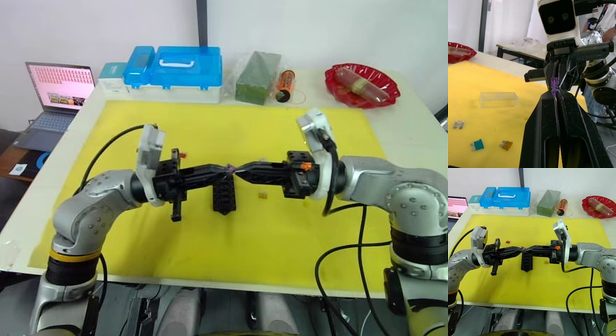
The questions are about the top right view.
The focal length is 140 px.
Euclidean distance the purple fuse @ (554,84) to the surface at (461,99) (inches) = 13
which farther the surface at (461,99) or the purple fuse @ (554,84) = surface at (461,99)
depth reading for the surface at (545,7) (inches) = 6
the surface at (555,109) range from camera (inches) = 3
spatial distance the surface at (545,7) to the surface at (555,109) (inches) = 5
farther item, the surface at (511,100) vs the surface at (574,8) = surface at (511,100)
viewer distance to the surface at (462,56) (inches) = 24
